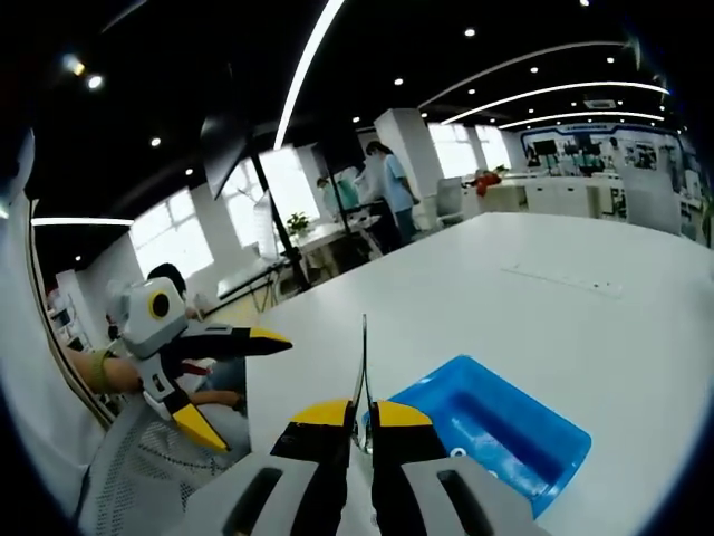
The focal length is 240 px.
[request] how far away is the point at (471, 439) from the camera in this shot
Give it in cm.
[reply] 17
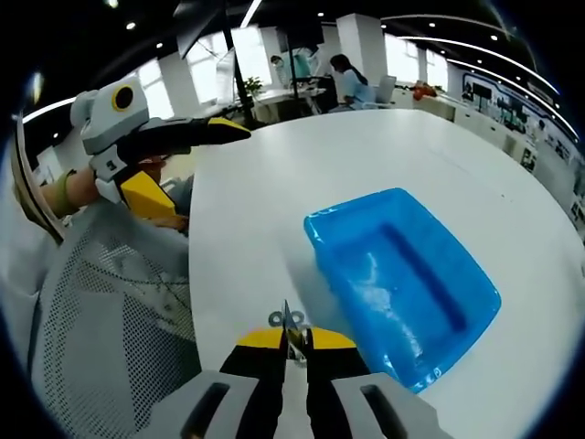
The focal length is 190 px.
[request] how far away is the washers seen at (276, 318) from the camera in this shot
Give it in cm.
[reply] 17
